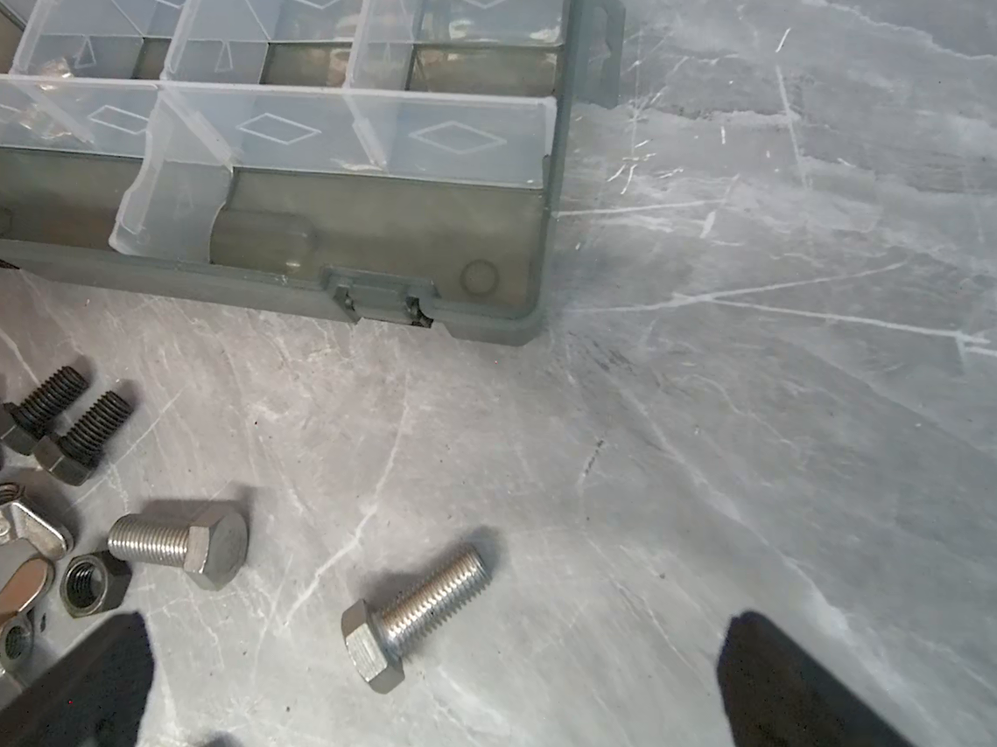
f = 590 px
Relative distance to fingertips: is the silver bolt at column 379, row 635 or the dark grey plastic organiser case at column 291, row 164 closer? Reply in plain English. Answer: The silver bolt, it's closer.
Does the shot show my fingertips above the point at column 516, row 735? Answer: Yes.
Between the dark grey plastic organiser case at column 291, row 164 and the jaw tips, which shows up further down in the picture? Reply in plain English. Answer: In the picture, the jaw tips appear further down.
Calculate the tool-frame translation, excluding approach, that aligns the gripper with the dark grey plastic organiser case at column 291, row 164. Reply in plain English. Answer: Go 5.9 cm left and 2.3 cm up.
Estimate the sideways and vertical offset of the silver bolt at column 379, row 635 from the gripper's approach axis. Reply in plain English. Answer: Move the gripper 1.6 cm left and 8.5 cm down.
